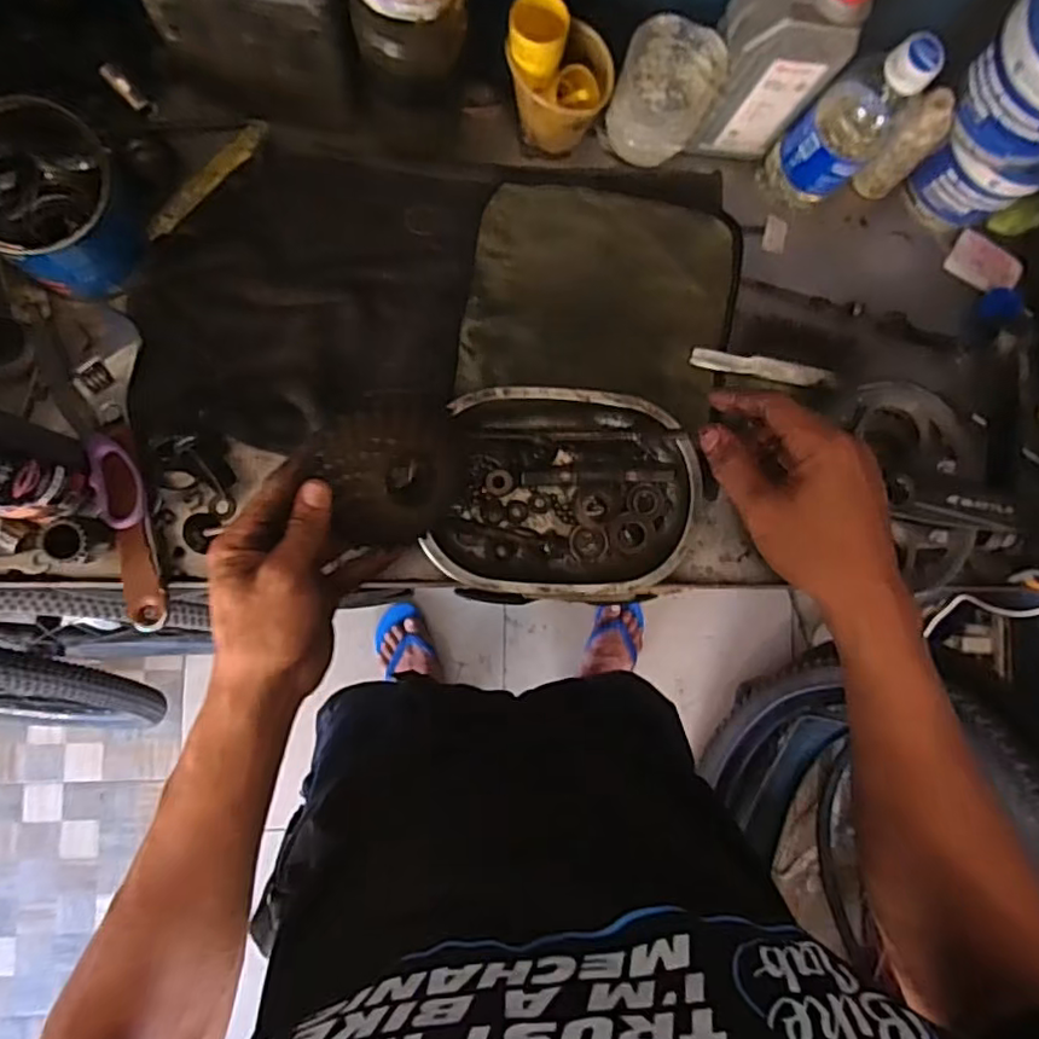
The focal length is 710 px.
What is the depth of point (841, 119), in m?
0.514
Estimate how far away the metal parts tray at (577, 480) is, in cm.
55.5
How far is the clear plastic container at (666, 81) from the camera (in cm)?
55.5
